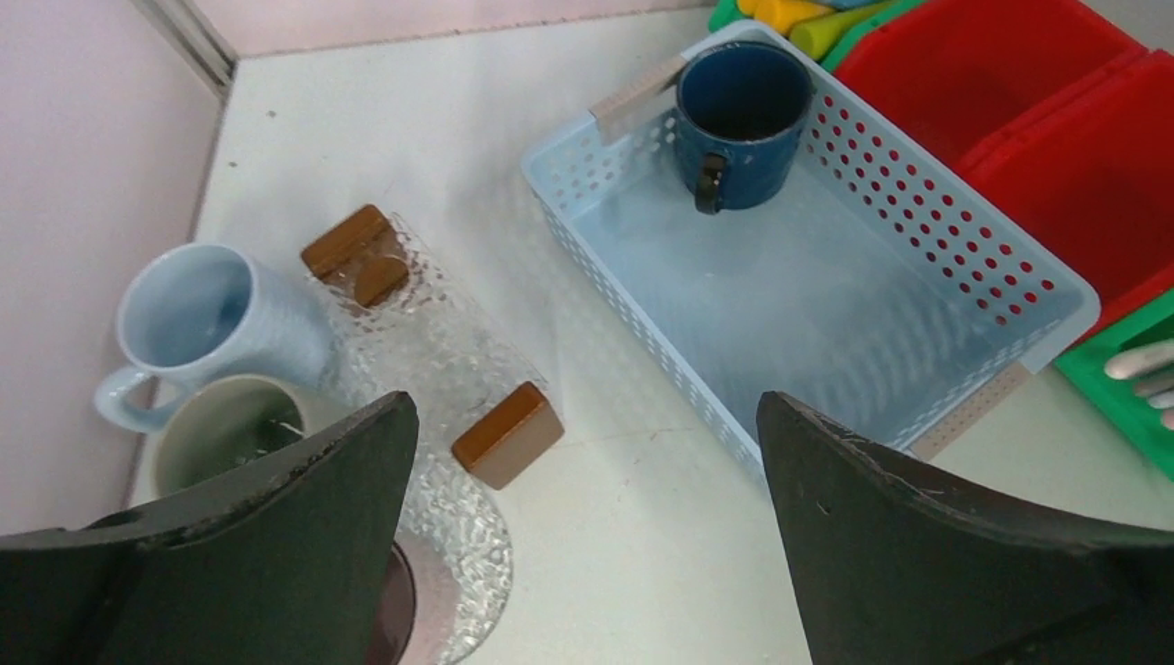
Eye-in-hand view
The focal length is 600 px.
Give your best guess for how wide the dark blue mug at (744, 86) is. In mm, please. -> 80 mm
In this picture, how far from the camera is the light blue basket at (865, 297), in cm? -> 42 cm
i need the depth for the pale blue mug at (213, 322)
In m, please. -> 0.44 m
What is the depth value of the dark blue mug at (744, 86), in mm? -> 434 mm
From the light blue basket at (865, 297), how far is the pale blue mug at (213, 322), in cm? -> 47 cm
